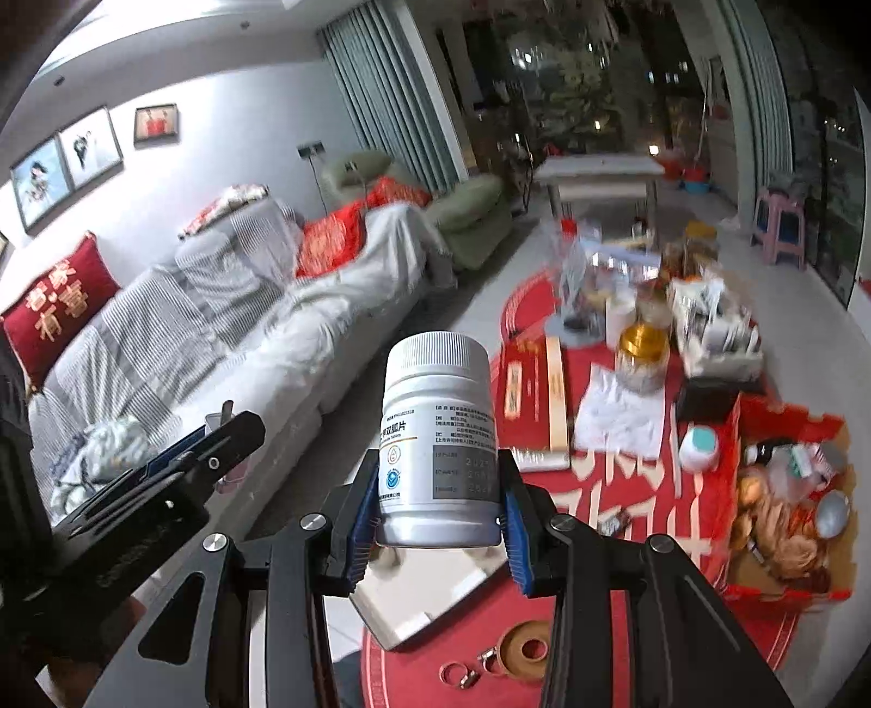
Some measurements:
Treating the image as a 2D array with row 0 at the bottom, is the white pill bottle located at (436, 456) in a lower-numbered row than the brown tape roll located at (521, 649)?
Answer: no
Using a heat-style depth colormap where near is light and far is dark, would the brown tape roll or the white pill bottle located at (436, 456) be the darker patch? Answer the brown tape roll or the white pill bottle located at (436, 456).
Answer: the brown tape roll
